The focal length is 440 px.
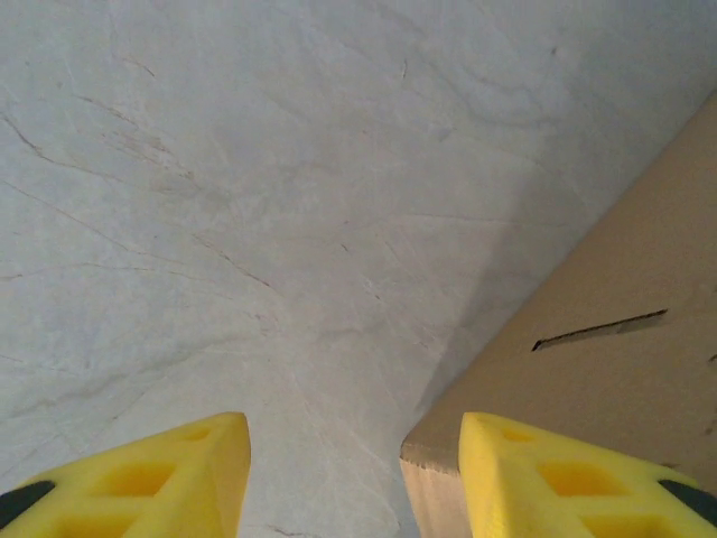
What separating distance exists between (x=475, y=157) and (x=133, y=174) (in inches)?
6.82

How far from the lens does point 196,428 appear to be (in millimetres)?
82

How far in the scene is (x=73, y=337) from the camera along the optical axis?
0.167 meters

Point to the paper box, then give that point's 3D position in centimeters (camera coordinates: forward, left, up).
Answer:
(431, 454), at (16.8, -3.1, -7.0)

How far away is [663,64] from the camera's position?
1.036 feet

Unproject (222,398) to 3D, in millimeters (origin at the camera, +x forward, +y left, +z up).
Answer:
(180, 53, -52)

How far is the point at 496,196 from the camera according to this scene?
0.801 ft

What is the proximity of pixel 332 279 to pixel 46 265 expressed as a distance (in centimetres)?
11.5

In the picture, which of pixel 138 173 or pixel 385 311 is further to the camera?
pixel 385 311

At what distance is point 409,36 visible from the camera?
0.246 meters

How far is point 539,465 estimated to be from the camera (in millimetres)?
70

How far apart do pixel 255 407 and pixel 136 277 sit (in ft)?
0.238

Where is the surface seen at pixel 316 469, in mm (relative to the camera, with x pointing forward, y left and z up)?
(186, 15, -84)

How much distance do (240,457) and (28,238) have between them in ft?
0.459

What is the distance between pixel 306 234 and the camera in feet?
0.671

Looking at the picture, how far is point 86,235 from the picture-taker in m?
0.175

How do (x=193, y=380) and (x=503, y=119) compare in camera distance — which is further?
(x=503, y=119)

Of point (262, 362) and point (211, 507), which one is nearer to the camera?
point (211, 507)
